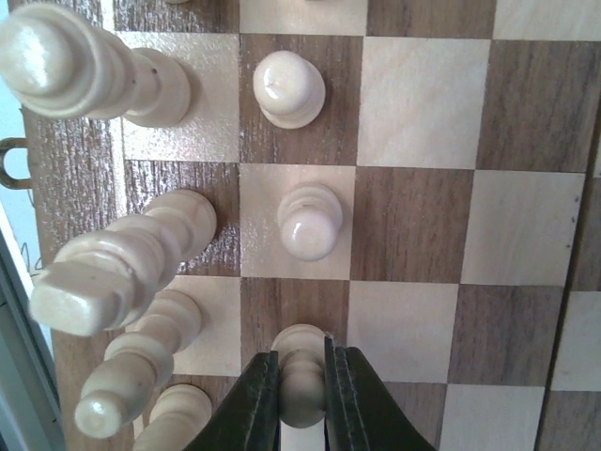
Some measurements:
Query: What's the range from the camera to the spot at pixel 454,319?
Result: Roughly 111 millimeters from the viewpoint.
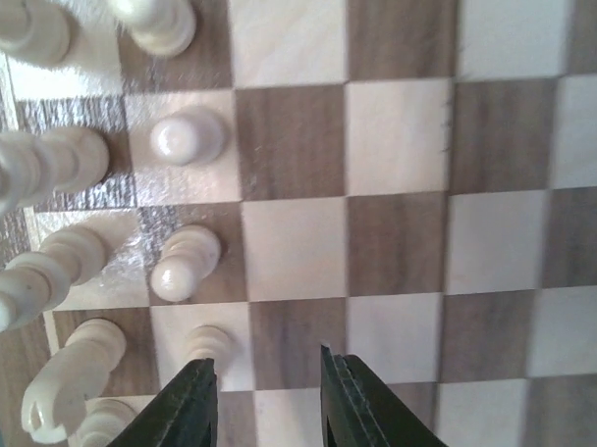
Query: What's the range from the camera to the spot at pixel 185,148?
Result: Roughly 89 millimeters from the viewpoint.
